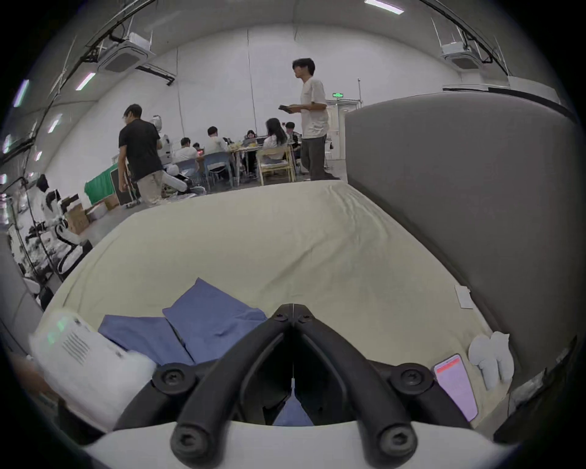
1. From where this photo was taken, how far away is point x=363, y=148?
a: 177 centimeters
b: 87 centimeters
c: 124 centimeters
d: 61 centimeters
b
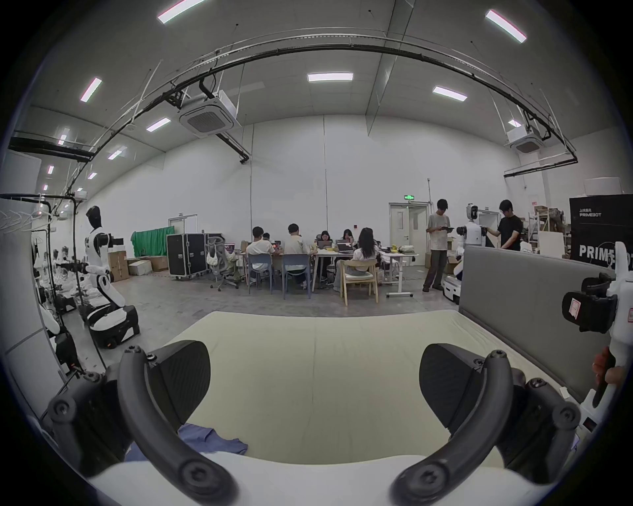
2. From where this photo was taken, how far away is point x=200, y=198?
a: 1086 centimeters
b: 1878 centimeters
c: 628 centimeters
c
